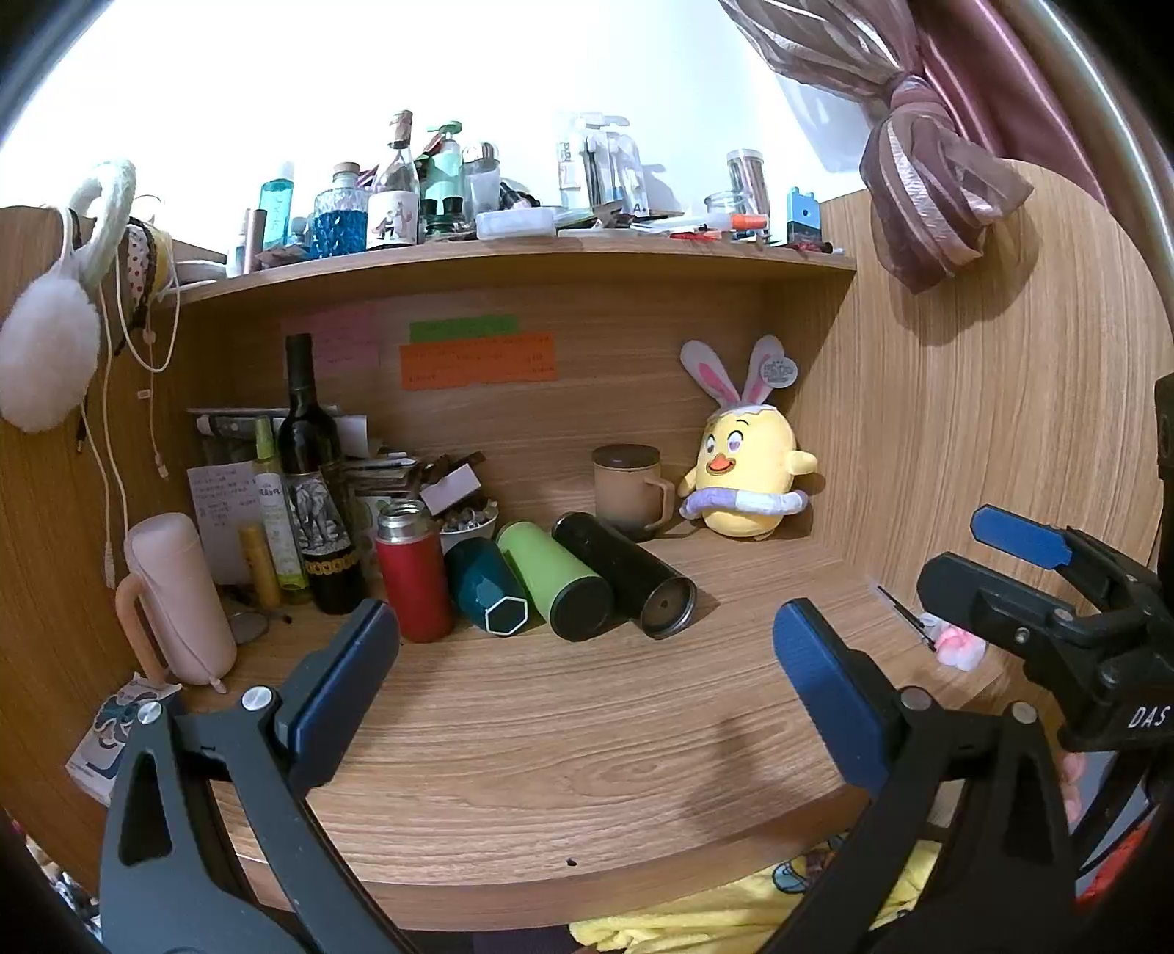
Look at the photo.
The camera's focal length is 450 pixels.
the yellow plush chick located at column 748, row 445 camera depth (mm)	542
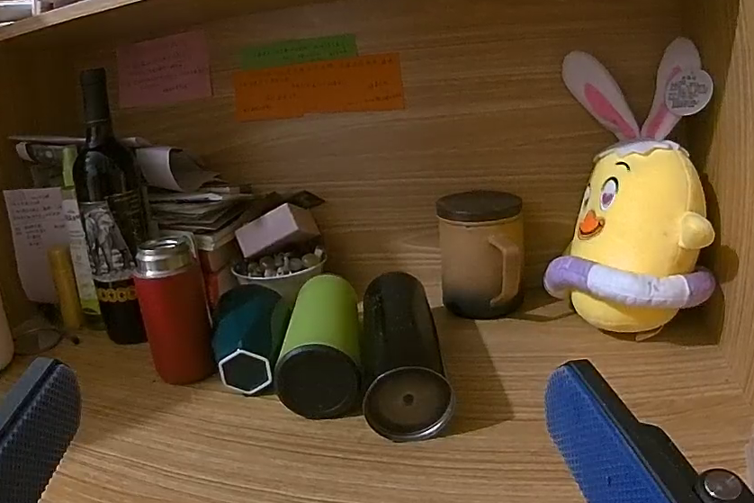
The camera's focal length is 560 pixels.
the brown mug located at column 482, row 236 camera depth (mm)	516
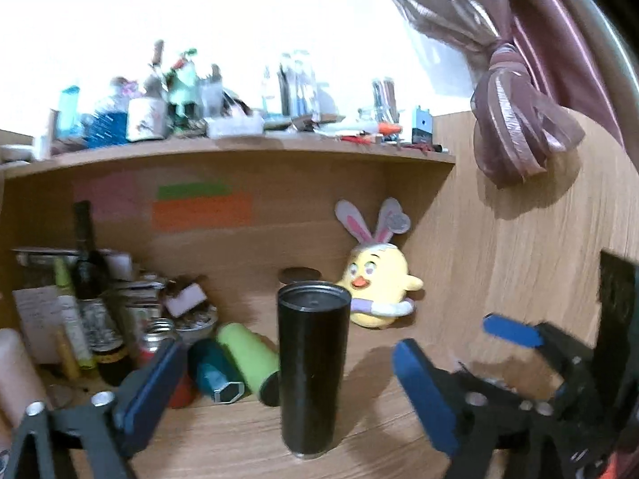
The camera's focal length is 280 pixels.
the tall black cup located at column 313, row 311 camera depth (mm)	203
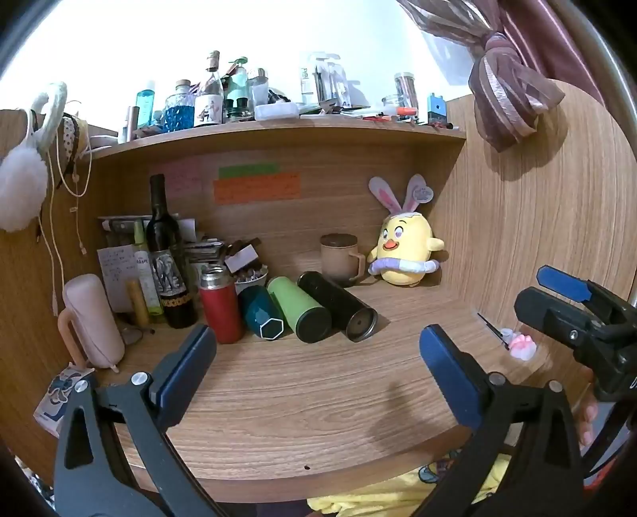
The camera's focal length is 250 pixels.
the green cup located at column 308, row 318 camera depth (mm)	376
